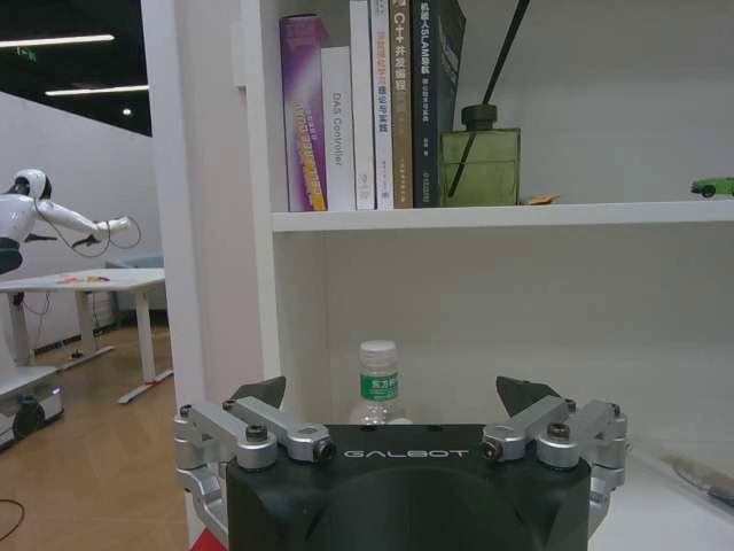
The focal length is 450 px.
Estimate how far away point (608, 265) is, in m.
0.63
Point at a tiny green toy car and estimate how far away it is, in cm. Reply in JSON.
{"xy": [709, 186], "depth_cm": 47.6}
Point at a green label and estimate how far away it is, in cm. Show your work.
Position in the image: (379, 387)
Endpoints: (360, 388), (397, 387)
Span in the image = √((397 - 360)² + (388 - 387)²) = 37 px
Actual span ≈ 3.9 cm
Distance = focal length × actual span / span in the image = 450 × 3.9 / 37 = 47.4 cm
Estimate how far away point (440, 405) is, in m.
0.69
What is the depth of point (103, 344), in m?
3.90
